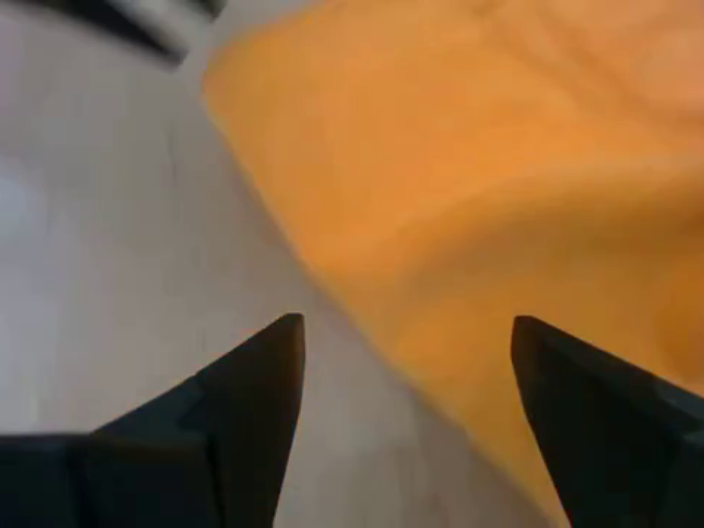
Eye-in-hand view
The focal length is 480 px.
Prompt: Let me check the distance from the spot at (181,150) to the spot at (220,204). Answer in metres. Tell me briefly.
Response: It's about 0.041 m.

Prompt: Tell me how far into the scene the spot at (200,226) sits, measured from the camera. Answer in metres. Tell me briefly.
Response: 0.206 m or so.

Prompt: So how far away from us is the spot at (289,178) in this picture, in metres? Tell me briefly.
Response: The camera is 0.198 m from the spot at (289,178).

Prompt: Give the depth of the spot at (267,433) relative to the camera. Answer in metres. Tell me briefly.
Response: Estimated at 0.079 m.

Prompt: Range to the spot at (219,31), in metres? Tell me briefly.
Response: Somewhere near 0.252 m.

